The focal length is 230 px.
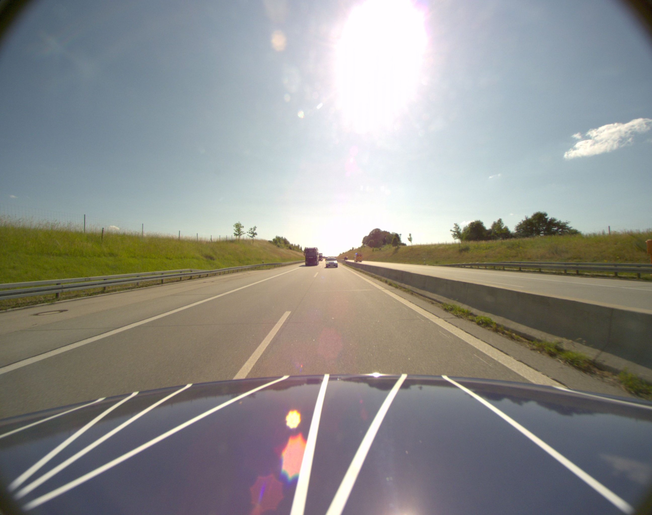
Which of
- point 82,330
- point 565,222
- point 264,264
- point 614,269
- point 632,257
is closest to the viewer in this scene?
point 82,330

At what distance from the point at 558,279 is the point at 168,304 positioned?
21866 millimetres

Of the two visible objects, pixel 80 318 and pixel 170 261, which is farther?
pixel 170 261

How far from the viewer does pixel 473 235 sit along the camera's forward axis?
69671mm

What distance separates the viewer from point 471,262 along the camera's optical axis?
32581 mm

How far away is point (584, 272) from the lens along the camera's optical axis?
1714 centimetres

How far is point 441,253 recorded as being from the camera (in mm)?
46941

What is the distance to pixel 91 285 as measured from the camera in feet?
35.1

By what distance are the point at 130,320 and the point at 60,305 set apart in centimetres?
577

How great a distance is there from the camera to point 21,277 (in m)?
10.3

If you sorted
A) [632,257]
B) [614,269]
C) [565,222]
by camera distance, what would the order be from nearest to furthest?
[614,269] → [632,257] → [565,222]

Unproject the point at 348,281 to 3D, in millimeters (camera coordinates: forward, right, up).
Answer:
(15767, 1446, -1448)

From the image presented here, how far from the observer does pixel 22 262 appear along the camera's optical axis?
11.0 metres

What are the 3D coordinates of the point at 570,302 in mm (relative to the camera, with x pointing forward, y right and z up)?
(8147, 8645, -1510)

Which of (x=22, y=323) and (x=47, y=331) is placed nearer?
(x=47, y=331)

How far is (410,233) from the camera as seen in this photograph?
74.2m

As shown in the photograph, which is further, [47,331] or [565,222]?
[565,222]

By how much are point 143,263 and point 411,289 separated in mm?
19461

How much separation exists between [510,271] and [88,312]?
29.1m

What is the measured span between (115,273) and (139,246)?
16.2ft

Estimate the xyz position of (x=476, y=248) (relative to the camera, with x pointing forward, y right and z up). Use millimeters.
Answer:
(37731, 24536, 1938)

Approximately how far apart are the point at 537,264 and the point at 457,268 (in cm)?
838

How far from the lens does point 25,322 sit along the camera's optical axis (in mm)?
6873
